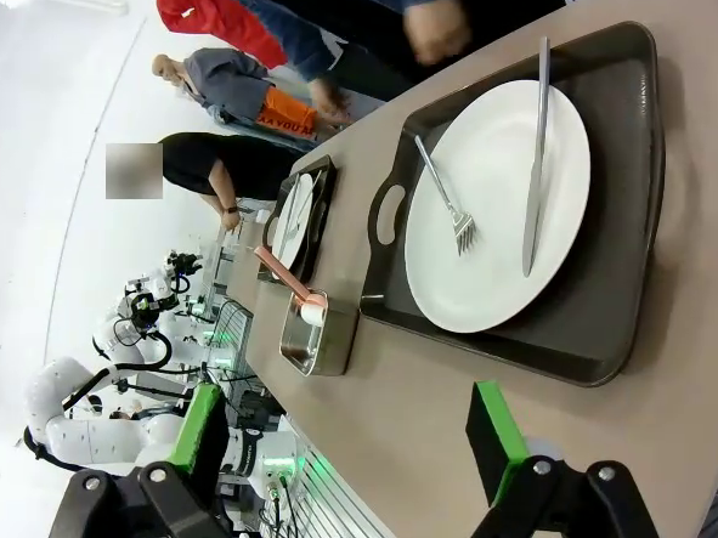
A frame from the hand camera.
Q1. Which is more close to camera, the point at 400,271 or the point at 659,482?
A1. The point at 659,482

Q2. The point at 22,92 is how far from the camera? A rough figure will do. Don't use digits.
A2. One hundred thirty-seven inches

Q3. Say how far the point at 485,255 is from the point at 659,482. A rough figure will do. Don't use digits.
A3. Ten inches

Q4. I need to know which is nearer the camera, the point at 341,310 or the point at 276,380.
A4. The point at 341,310

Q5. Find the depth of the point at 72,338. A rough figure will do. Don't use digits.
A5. One hundred fifty-six inches

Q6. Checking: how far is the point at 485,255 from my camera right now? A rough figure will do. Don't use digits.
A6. Sixteen inches

